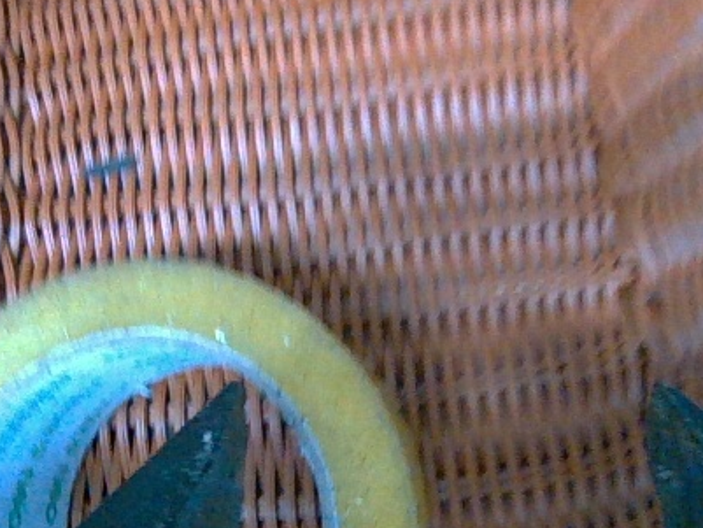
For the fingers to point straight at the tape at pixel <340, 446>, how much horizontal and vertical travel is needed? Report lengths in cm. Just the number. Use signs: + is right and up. (-1.4, -2.3)
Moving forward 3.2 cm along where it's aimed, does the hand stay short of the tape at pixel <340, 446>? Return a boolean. False
